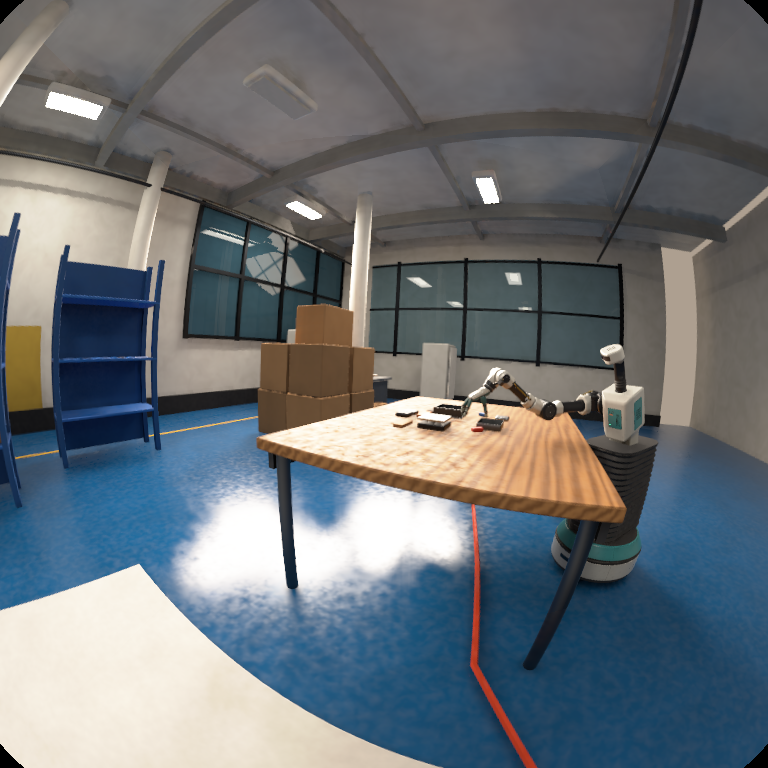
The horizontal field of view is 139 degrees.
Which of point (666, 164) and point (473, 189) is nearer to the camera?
point (666, 164)

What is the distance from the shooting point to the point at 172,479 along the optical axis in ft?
7.388

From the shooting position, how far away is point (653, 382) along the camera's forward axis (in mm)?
5359

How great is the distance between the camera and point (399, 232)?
24.386 feet

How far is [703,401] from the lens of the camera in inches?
182.87

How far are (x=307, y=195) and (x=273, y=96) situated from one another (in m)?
3.038

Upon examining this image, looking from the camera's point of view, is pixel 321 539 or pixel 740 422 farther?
pixel 740 422

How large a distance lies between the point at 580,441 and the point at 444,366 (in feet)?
18.140

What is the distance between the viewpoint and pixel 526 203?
4.956 meters

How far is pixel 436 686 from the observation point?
2.466 ft

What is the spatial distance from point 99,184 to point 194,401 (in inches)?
163.93

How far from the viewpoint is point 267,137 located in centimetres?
342.7

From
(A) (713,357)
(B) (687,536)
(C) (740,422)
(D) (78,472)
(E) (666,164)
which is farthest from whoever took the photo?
(A) (713,357)

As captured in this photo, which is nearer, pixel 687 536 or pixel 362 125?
pixel 687 536

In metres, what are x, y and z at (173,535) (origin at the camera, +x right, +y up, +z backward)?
(-1.291, -0.929, -1.493)

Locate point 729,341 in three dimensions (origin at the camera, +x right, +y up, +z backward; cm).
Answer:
(695.5, 85.6, -359.4)

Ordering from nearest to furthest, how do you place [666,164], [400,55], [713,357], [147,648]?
[147,648], [400,55], [666,164], [713,357]

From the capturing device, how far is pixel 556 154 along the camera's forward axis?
330.3 cm

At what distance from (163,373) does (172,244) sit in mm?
2229

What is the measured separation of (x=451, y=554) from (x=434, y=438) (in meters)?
0.842

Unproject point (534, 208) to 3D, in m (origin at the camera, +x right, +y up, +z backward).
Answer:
(2.846, 3.319, -4.900)

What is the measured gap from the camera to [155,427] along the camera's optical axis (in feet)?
9.286

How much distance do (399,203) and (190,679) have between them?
7085 mm
